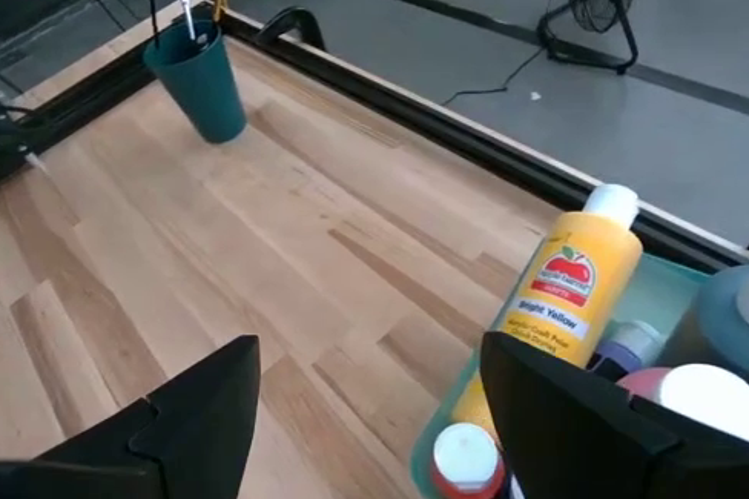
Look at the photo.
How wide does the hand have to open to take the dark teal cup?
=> 0.067 m
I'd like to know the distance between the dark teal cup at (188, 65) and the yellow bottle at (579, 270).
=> 0.390 m
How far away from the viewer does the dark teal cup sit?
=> 0.470 m
